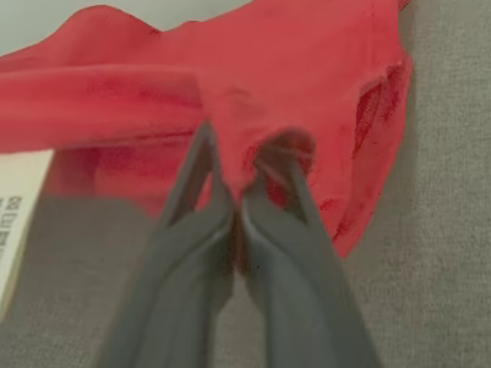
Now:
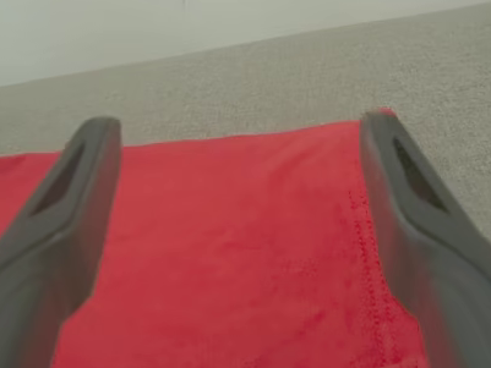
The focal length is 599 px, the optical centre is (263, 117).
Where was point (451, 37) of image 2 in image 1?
out of view
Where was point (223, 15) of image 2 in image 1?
out of view
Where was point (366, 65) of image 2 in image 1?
out of view
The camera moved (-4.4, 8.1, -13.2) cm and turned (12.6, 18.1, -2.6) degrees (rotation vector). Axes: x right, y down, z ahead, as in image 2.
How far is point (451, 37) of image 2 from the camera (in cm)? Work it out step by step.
Match in image 1: out of view, so can't triangulate
Depth by eye ≈ 41.6 cm
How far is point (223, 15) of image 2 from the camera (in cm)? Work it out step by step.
Match in image 1: out of view, so can't triangulate
Depth by eye ≈ 65.8 cm
